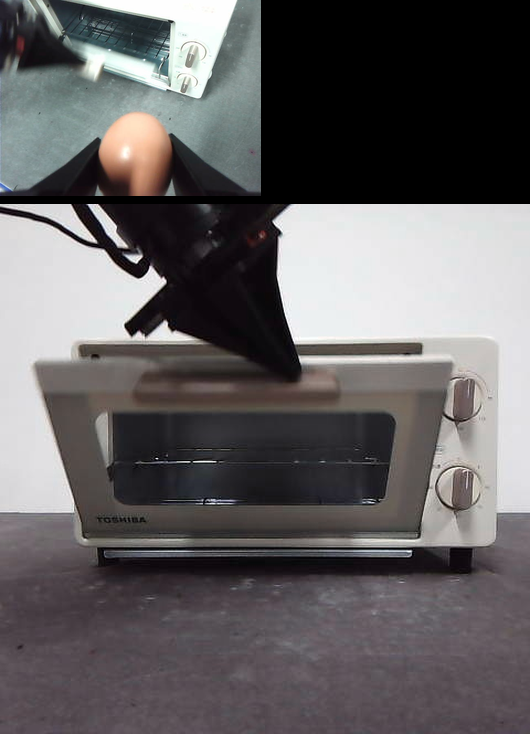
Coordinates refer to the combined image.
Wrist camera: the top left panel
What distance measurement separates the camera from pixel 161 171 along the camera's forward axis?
8.7cm

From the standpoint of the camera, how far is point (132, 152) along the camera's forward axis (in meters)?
0.09

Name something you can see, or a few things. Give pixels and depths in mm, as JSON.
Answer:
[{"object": "reddish-brown egg", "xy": [134, 153], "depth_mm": 85}, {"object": "oven", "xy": [204, 24], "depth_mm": 232}]

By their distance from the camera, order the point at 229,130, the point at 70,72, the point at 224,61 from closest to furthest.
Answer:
the point at 229,130 < the point at 224,61 < the point at 70,72

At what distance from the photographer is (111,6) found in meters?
0.28

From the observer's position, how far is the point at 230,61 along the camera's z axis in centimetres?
44.2

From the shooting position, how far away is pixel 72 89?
1.512ft

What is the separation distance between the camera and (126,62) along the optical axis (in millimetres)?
404

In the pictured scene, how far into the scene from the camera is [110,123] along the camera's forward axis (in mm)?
400

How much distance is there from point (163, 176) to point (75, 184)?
3.9 centimetres

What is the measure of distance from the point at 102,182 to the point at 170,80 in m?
0.30

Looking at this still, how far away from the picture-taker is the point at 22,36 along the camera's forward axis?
0.21m

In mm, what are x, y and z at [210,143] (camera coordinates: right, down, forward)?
(147, 88, 351)

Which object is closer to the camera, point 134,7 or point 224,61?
point 134,7

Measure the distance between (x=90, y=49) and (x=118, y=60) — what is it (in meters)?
0.13

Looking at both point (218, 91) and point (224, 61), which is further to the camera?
point (224, 61)

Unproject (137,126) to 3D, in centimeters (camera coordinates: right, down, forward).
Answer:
(0.2, 1.5, 9.4)

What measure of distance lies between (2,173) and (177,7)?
1.456ft
